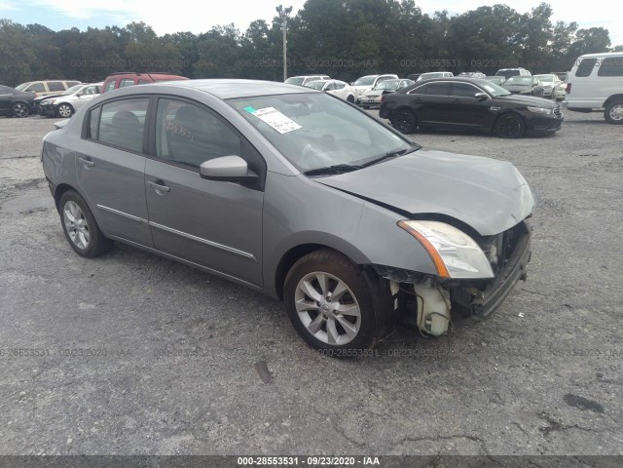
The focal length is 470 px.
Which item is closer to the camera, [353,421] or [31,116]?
[353,421]

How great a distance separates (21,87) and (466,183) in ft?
89.0

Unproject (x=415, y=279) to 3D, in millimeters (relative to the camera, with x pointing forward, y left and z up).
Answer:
(2557, -558, -244)

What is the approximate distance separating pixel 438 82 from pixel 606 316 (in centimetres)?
1049

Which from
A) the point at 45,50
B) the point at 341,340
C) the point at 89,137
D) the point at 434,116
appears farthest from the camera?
the point at 45,50

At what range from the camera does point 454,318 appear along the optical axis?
8.87 ft

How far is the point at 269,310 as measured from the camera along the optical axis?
3.61 meters

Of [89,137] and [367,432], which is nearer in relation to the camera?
[367,432]

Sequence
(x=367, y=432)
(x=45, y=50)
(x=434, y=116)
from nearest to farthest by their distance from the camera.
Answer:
(x=367, y=432) → (x=434, y=116) → (x=45, y=50)

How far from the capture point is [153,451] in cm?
230

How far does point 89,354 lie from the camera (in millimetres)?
3088

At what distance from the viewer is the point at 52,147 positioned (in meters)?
4.61

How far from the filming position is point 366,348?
2832mm

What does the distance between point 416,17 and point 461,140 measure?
59.4 m

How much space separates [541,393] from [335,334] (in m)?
1.20

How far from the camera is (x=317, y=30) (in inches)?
2562

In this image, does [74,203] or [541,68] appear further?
[541,68]

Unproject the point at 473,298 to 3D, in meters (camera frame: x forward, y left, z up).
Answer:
(2.66, -0.91, -0.36)

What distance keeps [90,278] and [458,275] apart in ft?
10.8

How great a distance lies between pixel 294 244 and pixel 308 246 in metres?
0.09

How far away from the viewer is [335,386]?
8.96 ft

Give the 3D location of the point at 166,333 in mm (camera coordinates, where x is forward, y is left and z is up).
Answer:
(3320, 1011, -698)

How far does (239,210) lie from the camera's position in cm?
315
